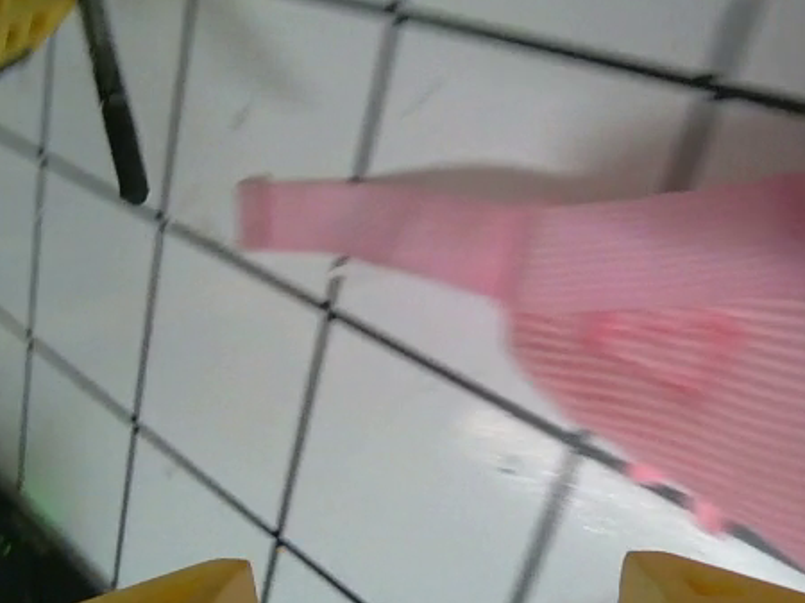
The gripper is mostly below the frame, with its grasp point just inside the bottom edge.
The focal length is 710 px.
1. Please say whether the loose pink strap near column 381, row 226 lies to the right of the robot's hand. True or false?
false
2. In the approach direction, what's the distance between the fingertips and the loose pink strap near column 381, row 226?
~0.152 meters
